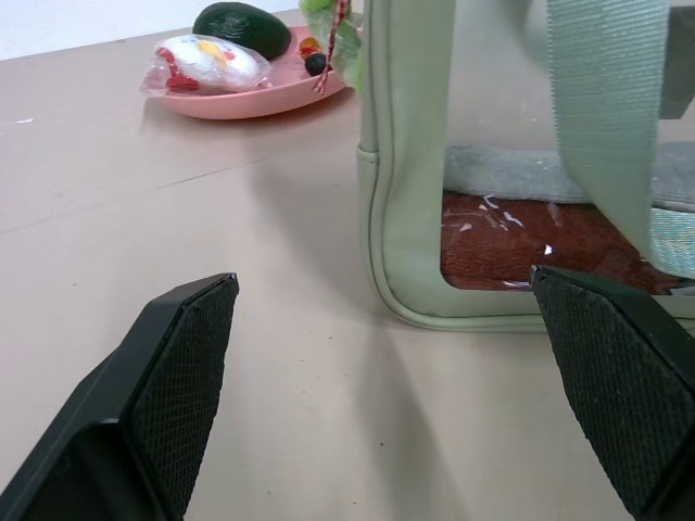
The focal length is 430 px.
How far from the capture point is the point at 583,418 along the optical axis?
0.081 m

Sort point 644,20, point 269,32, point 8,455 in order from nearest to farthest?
point 644,20 < point 8,455 < point 269,32

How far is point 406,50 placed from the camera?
0.383 ft

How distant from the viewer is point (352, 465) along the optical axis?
14.1cm

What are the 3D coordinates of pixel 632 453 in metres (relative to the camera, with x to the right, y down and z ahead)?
(0.045, 0.031, 0.067)

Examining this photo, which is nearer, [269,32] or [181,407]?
[181,407]

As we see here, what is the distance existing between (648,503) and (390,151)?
0.105 meters

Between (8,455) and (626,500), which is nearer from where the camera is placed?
(626,500)

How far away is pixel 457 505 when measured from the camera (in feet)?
0.420

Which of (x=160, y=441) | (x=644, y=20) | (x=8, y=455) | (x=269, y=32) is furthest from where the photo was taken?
(x=269, y=32)

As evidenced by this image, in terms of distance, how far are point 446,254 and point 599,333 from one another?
0.325ft

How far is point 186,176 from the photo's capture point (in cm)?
29.3

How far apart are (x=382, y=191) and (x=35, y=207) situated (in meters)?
0.261

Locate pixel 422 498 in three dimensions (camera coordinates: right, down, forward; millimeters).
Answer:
(23, 74, 131)

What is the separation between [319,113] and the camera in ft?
1.175

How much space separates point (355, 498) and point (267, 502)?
28mm

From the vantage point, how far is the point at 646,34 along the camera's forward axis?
9.8cm

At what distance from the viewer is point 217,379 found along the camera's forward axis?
0.086 metres

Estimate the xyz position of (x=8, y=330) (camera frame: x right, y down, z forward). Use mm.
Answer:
(-161, 33, 200)

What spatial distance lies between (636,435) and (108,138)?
39.4 centimetres

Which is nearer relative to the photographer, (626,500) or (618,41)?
(626,500)

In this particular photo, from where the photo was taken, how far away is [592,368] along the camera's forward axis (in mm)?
77

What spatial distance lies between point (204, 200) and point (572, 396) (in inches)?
9.34
